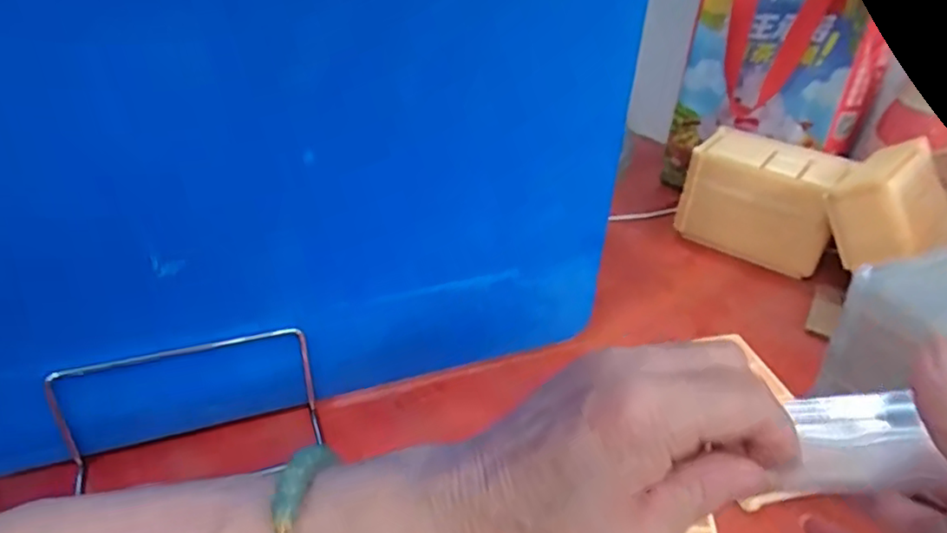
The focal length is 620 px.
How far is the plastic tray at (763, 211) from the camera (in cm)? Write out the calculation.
Endpoints: (683, 186), (831, 231)
Actual size ≈ 15.9 cm
Size in pixels = √((831 - 683)² + (231 - 186)²) = 155 px
Distance from the camera = focal length × actual size / size in pixels = 620 × 15.9 / 155 = 63.6 cm
